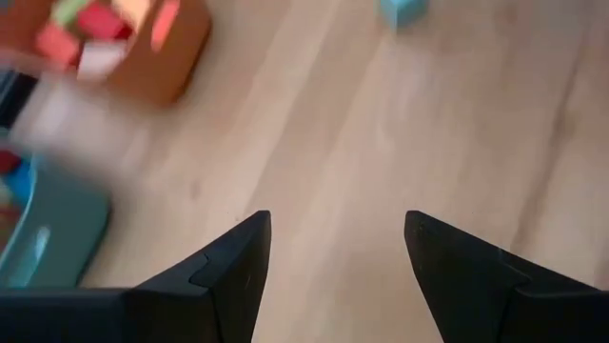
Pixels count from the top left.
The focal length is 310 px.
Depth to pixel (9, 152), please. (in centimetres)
31.3 cm
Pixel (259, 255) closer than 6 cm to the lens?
no
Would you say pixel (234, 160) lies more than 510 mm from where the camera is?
no
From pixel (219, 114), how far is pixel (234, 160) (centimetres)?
4.7 cm
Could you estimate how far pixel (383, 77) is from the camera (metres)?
0.252 m
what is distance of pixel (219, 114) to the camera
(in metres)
0.277 m
